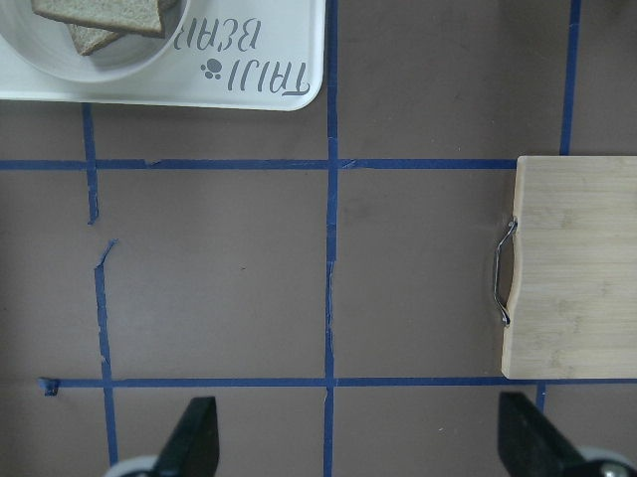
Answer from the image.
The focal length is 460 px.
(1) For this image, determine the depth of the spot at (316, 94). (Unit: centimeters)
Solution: around 44.9 centimeters
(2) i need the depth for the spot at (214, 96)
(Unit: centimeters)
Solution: around 45.5 centimeters
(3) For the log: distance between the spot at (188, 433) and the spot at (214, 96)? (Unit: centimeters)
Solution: around 39.1 centimeters
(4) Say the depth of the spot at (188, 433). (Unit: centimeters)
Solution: around 12.1 centimeters
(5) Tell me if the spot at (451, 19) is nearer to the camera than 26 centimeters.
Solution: no
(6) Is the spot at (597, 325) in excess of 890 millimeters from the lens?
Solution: no
